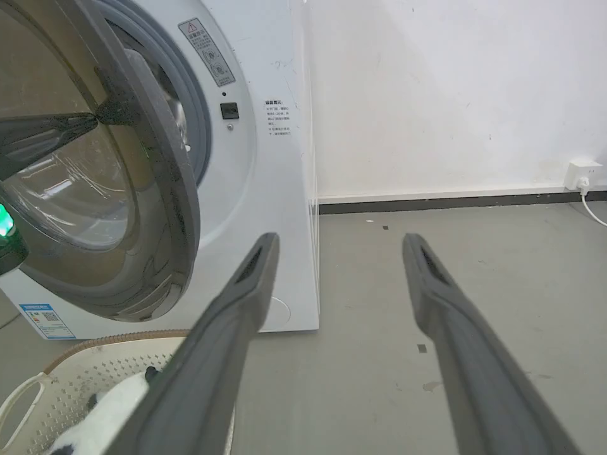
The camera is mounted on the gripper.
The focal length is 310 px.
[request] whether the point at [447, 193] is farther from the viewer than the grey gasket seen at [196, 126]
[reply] Yes
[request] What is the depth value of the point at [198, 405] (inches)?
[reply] Approximately 2.3 in.
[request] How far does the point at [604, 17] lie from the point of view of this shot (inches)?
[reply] Approximately 27.4 in.
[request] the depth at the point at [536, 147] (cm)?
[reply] About 90.6 cm.
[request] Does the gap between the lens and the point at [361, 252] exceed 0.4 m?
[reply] Yes
